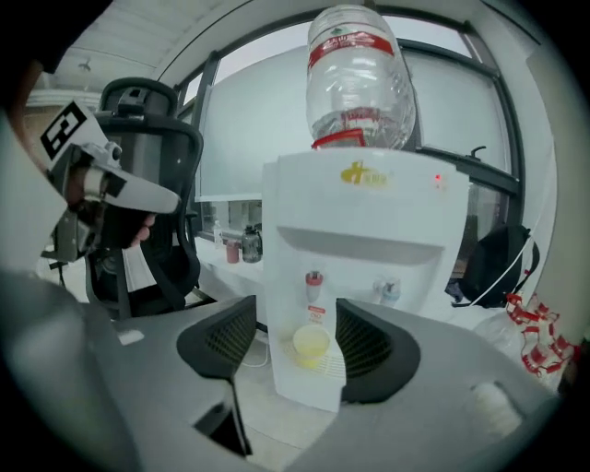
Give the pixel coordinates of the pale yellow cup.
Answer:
[312, 344]

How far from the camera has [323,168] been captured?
0.16 m

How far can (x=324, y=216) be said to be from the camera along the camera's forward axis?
17.0 centimetres

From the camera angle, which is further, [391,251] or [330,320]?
[330,320]

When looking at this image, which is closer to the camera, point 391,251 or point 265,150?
point 391,251

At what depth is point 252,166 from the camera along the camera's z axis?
0.92 metres

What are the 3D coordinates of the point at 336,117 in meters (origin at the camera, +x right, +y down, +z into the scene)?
(0.068, -0.194, 0.188)

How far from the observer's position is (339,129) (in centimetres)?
19.6

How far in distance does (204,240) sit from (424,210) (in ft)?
4.74

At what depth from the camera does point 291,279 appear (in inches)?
9.57

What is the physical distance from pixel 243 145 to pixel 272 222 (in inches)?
39.89

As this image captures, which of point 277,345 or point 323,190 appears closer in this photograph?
point 323,190

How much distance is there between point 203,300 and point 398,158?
125.2cm

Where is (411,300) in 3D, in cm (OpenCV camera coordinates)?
(18.6, 10.7, 17.2)

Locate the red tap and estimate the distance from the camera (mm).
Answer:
[313, 279], 230 mm

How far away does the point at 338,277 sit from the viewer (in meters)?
0.22

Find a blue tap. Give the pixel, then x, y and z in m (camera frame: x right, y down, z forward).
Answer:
(388, 292), at (0.118, 0.075, 0.149)

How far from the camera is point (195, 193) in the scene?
1208mm

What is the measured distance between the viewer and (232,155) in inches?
38.04

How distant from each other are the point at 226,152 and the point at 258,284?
1053mm
